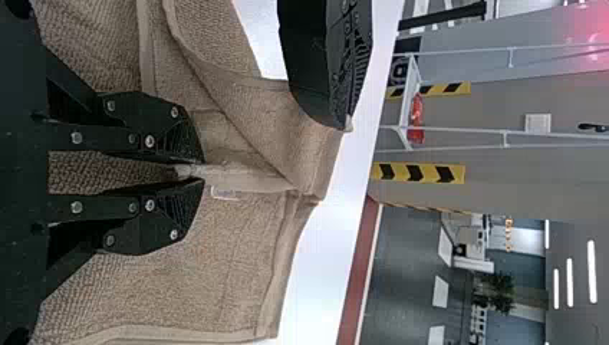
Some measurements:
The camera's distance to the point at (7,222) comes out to 10.0 centimeters.
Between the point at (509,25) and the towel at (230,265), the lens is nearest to the towel at (230,265).
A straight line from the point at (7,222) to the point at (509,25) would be 269.8 centimeters long.
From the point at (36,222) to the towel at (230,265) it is 17.1 centimeters.
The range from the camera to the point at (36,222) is 10.7 centimeters.
